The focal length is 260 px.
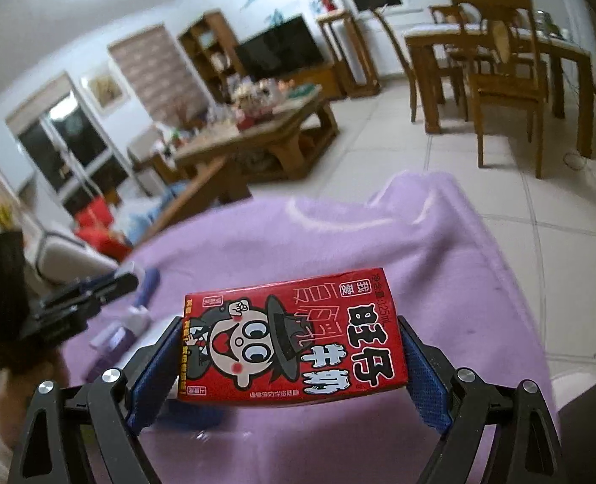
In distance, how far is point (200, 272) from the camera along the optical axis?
25.2cm

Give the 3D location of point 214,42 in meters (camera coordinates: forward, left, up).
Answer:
(2.943, 1.195, 3.005)

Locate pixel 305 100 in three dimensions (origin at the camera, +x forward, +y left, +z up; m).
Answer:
(1.735, -0.062, 1.039)

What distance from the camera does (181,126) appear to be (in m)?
3.19

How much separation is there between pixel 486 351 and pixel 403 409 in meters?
0.06

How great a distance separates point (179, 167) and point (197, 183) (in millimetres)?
1647

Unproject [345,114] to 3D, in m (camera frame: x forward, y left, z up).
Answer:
(2.479, -0.502, 1.334)

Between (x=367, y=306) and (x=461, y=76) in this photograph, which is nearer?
(x=367, y=306)

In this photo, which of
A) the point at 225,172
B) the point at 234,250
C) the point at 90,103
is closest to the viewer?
the point at 234,250

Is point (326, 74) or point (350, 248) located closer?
point (350, 248)

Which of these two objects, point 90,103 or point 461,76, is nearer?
point 461,76

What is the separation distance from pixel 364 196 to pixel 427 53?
1134 mm

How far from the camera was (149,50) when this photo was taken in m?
2.67

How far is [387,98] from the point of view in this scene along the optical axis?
2.43 metres

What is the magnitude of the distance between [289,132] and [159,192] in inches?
75.92

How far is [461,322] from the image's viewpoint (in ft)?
0.42

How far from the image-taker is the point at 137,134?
2.87 meters

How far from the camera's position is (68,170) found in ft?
7.28

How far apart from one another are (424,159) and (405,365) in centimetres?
168.5

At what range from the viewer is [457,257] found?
158 millimetres

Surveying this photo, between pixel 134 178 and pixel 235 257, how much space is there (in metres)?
3.46

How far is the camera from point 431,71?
1.39 meters

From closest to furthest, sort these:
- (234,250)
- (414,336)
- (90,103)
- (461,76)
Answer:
(414,336) < (234,250) < (461,76) < (90,103)
